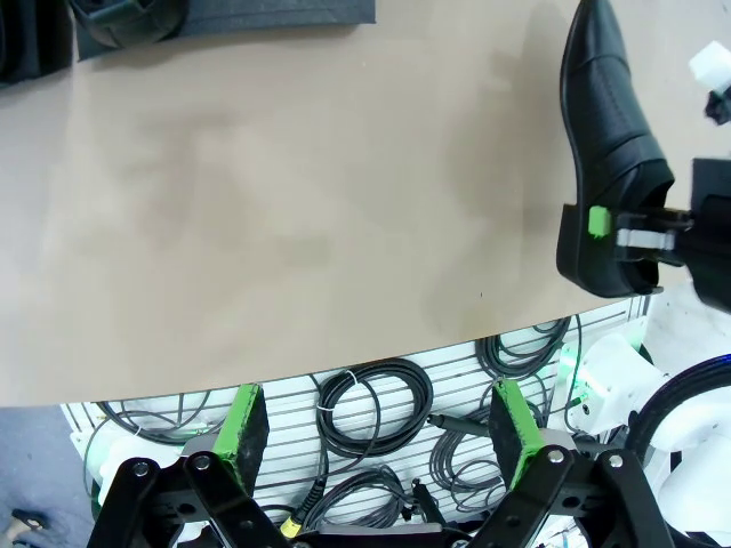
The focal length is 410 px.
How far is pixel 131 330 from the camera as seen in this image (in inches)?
13.29

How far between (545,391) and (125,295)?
0.686 meters

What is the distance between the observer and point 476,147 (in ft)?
1.177

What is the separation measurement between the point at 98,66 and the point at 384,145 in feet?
0.844

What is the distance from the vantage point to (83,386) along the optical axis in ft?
1.120

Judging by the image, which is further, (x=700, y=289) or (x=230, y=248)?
(x=230, y=248)

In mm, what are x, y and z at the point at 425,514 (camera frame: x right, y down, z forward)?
(99, 383, 588)

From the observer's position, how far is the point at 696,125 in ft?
1.370

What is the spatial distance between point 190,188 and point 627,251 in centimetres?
32.3

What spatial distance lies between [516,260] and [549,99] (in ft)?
0.562

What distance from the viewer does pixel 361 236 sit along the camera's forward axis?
1.187ft

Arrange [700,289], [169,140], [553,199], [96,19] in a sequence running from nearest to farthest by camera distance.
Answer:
[96,19], [700,289], [169,140], [553,199]

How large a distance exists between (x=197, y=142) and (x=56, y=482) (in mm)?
1936

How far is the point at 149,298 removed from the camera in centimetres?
33.3

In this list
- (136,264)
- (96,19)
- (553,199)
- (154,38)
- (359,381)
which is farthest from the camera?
(359,381)

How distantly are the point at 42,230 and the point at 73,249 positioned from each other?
37mm

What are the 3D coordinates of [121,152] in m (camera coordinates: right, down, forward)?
(-0.200, -0.103, 0.287)

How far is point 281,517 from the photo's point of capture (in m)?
0.630

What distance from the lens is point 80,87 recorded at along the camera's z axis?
0.847ft

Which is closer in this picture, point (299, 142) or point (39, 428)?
point (299, 142)

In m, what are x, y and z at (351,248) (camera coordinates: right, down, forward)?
(-0.012, -0.026, 0.363)

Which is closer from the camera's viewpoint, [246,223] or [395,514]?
[246,223]

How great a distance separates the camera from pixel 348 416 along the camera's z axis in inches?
23.47
